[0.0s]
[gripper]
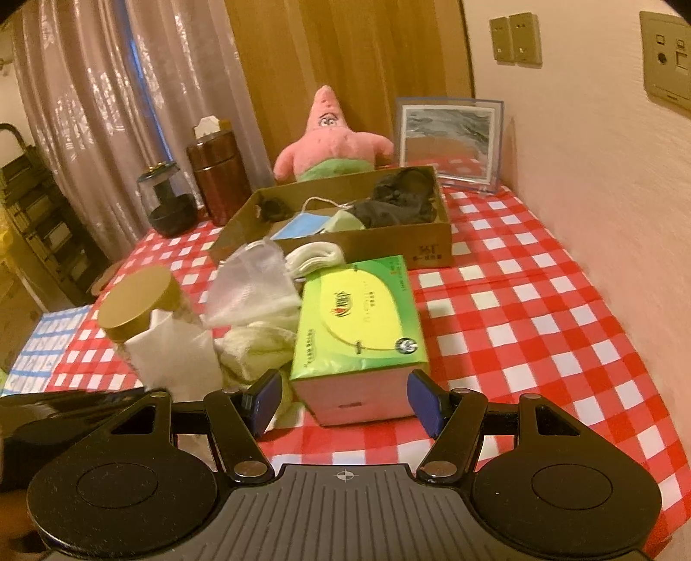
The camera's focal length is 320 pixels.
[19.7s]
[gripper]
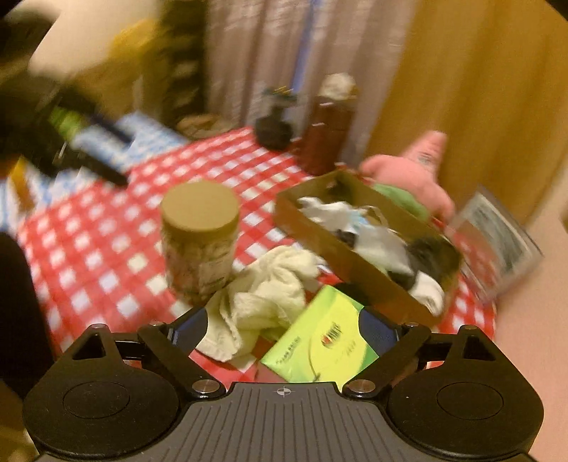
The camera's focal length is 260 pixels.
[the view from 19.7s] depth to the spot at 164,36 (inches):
56.4
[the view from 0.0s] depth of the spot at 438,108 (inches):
20.3
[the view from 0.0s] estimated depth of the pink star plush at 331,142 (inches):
22.0
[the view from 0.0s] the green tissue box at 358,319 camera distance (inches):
9.8
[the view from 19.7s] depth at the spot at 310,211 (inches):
18.3
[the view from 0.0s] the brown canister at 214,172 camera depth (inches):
23.1
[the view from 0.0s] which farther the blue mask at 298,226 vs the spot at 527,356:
blue mask at 298,226
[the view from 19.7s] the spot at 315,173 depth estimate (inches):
25.8
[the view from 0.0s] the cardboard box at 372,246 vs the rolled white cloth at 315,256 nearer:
rolled white cloth
